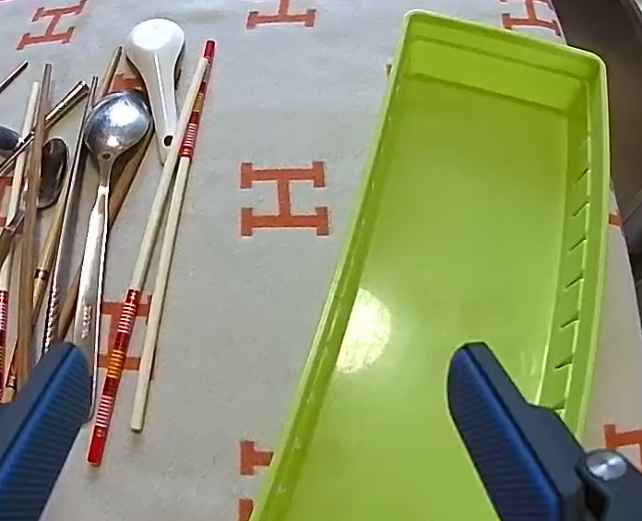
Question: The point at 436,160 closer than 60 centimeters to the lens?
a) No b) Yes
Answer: b

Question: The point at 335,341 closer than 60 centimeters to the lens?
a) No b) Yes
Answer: b

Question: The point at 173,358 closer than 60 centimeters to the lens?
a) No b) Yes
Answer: b

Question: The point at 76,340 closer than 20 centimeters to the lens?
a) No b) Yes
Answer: a

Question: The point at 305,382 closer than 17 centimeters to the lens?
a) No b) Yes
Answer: a

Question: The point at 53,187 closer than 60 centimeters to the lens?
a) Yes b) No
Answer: a

